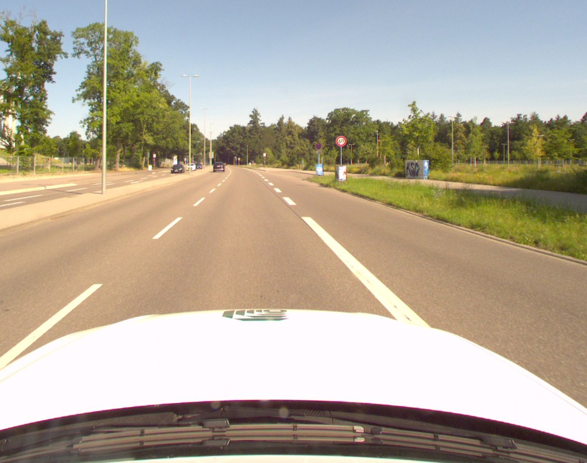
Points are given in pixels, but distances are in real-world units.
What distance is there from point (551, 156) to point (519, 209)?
4056 cm

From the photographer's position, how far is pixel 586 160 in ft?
55.9

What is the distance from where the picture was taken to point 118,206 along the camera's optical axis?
13.4 metres

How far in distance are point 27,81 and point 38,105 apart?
5.02 metres

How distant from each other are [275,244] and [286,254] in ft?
2.11

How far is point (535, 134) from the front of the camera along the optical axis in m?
66.4

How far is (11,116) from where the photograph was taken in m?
43.4

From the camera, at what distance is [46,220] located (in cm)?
1003

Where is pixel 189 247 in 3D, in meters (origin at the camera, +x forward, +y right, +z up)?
(7.11, -1.91, -0.28)

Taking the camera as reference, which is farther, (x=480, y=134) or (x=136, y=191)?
(x=480, y=134)

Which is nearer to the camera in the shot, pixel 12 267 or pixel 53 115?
pixel 12 267

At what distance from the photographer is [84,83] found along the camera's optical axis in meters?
51.2

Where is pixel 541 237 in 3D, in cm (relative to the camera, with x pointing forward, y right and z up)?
(827, 465, -4)

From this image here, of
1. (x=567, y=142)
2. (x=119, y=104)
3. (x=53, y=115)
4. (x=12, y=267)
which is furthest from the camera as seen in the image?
(x=119, y=104)

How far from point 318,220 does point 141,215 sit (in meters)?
5.20

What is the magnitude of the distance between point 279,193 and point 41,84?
5005 cm

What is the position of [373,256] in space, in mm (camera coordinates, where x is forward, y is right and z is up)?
(6777, 1252, -360)

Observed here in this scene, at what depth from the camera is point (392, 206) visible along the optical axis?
14169 mm

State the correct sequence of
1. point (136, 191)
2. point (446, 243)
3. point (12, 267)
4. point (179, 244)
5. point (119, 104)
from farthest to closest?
point (119, 104), point (136, 191), point (446, 243), point (179, 244), point (12, 267)

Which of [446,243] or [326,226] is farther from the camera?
[326,226]

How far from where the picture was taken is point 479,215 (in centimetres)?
1002

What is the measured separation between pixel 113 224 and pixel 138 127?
6000cm

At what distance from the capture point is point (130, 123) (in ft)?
205
